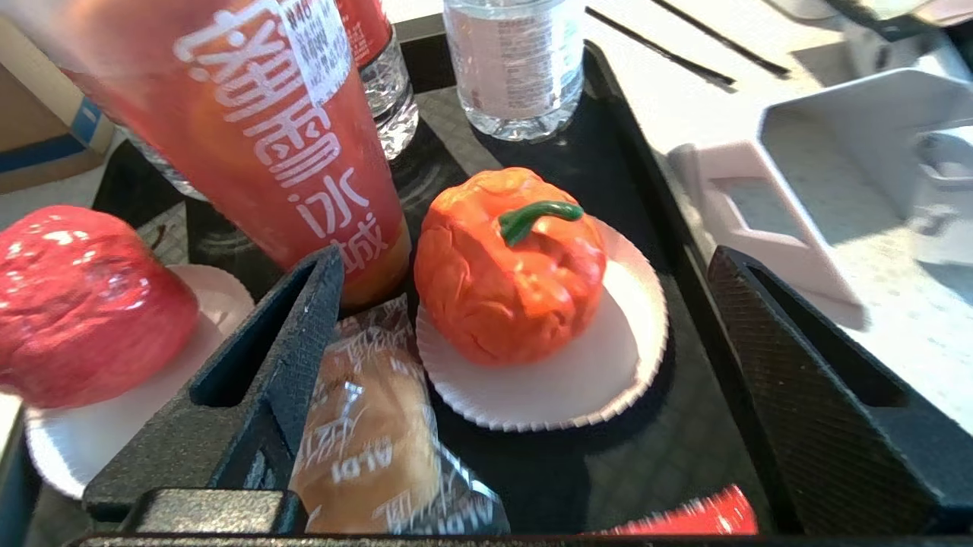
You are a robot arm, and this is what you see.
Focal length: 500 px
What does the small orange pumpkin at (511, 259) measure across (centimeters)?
6.9 cm
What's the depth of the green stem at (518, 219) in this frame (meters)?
0.169 m
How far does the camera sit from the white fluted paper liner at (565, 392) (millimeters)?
189 mm
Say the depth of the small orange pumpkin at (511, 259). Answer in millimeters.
168 mm
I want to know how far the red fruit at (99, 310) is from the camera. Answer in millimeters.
177 mm
